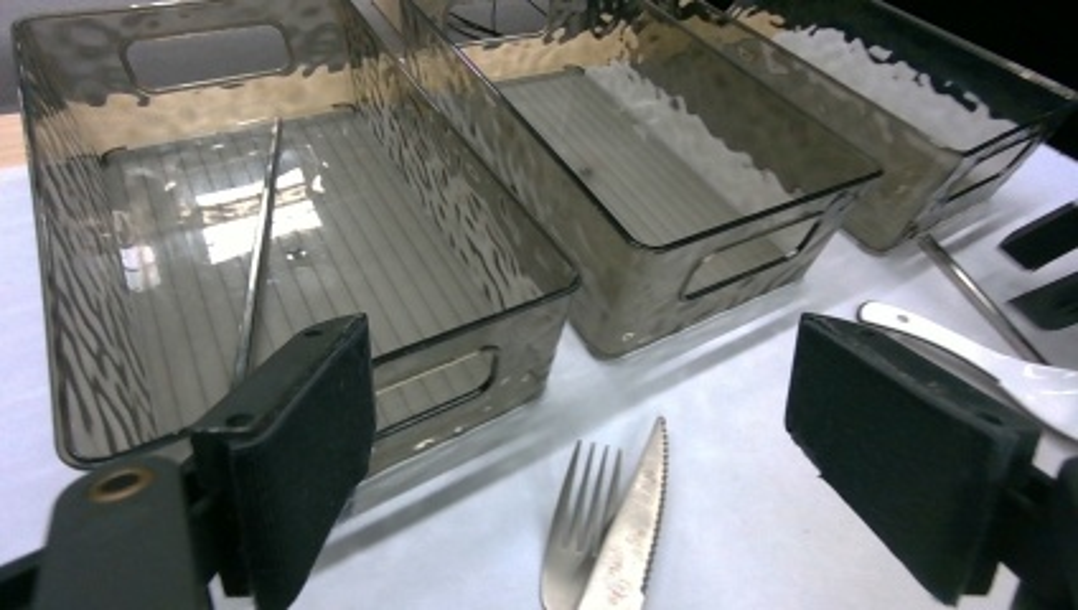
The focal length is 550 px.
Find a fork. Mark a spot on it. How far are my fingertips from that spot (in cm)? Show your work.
Where the fingertips would meet: at (585, 341), depth ~ 11.4 cm
Fork: at (586, 509), depth ~ 21.5 cm
Forward = object depth - fingertip depth = 21.5 - 11.4 = 10.1 cm
Right of the fingertips ~ 0.9 cm
Down from the fingertips ~ 7.2 cm
Total distance = sqrt(forward**2 + right**2 + down**2) = sqrt(10.1**2 + 0.9**2 + 7.2**2) = 12.4 cm
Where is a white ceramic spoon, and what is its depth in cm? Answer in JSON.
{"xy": [1043, 387], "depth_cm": 27.2}
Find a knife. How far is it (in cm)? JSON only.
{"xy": [626, 537], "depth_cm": 20.3}
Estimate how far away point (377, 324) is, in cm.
26.0
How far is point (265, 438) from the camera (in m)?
0.062
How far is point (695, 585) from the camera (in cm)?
20.4
